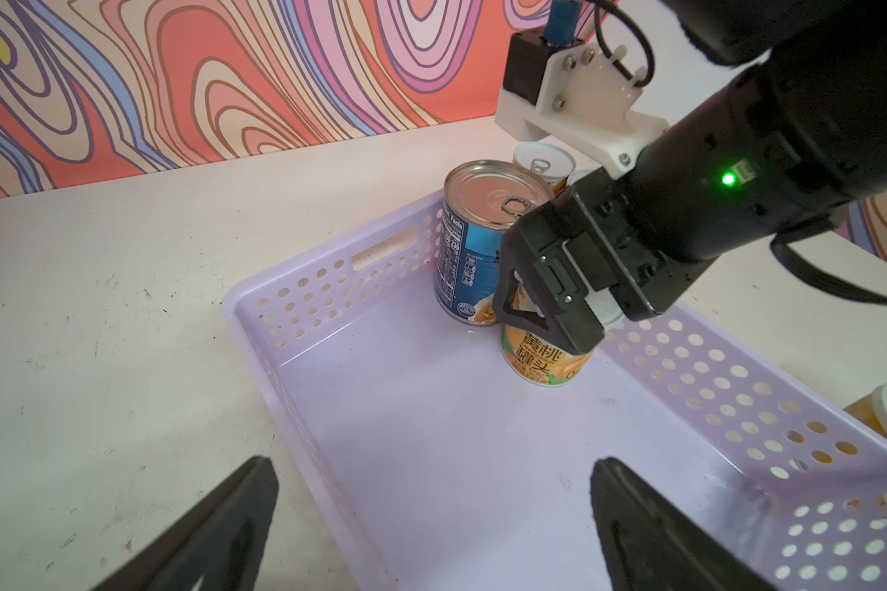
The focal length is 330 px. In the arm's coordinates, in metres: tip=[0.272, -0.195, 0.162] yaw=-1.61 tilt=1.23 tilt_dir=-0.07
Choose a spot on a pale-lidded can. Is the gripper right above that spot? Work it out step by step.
Pale-lidded can: at (541, 362)
Spot straight below the gripper: (414, 556)
Error right in the image ≈ 0.093 m
Error up in the image ≈ 0.108 m
Image right, in the arm's axes = (cos(yaw), sin(yaw)) = (cos(-1.61), sin(-1.61)) = (-0.039, -0.999)
Image up, in the arm's axes = (-sin(yaw), cos(yaw)) = (0.999, -0.039)
Move = error right * image right + error up * image up = 0.093 * (-0.039, -0.999) + 0.108 * (0.999, -0.039) = (0.104, -0.097) m
Target = tip + move = (0.272, -0.195) + (0.104, -0.097) = (0.376, -0.292) m
Length of the move = sqrt(0.104^2 + (-0.097)^2) = 0.142 m
Lined up (within 0.02 m)? 0.142 >= 0.02, so no
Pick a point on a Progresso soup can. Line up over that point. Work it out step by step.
Progresso soup can: at (491, 190)
Spot straight below the gripper: (414, 556)
Error right in the image ≈ 0.049 m
Error up in the image ≈ 0.201 m
Image right, in the arm's axes = (cos(yaw), sin(yaw)) = (cos(-1.61), sin(-1.61)) = (-0.039, -0.999)
Image up, in the arm's axes = (-sin(yaw), cos(yaw)) = (0.999, -0.039)
Move = error right * image right + error up * image up = 0.049 * (-0.039, -0.999) + 0.201 * (0.999, -0.039) = (0.199, -0.057) m
Target = tip + move = (0.272, -0.195) + (0.199, -0.057) = (0.471, -0.252) m
Length of the move = sqrt(0.199^2 + (-0.057)^2) = 0.207 m
Lined up before moving (within 0.02 m)? 0.207 >= 0.02, so no
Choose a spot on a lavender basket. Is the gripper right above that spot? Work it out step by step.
Lavender basket: at (445, 457)
Spot straight below the gripper: (414, 556)
Error right in the image ≈ 0.020 m
Error up in the image ≈ 0.053 m
Image right, in the arm's axes = (cos(yaw), sin(yaw)) = (cos(-1.61), sin(-1.61)) = (-0.039, -0.999)
Image up, in the arm's axes = (-sin(yaw), cos(yaw)) = (0.999, -0.039)
Move = error right * image right + error up * image up = 0.020 * (-0.039, -0.999) + 0.053 * (0.999, -0.039) = (0.052, -0.022) m
Target = tip + move = (0.272, -0.195) + (0.052, -0.022) = (0.324, -0.217) m
Length of the move = sqrt(0.052^2 + (-0.022)^2) = 0.056 m
Lined up (within 0.02 m)? 0.056 >= 0.02, so no
